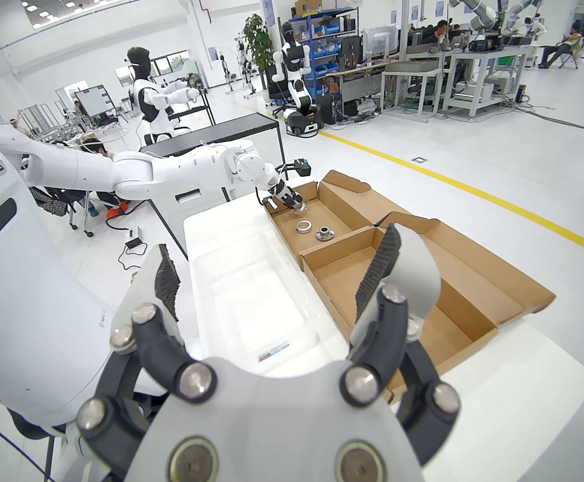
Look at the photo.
Compared with the whiteboard at (96, 101), the blue poster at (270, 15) sits to the right in the photo.
Carrying the whiteboard at (96, 101) to the sticker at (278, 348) means a horizontal move to the right in the frame.
The answer for where the sticker is vertically in the image relative to the whiteboard at (96, 101) is down.
Pushing the sticker to the whiteboard at (96, 101) moves it, in depth from the camera, farther
Distance to the camera of the sticker, compared with the blue poster: closer.
The way the blue poster must go, vertically in the frame, to land at the whiteboard at (96, 101) is down.
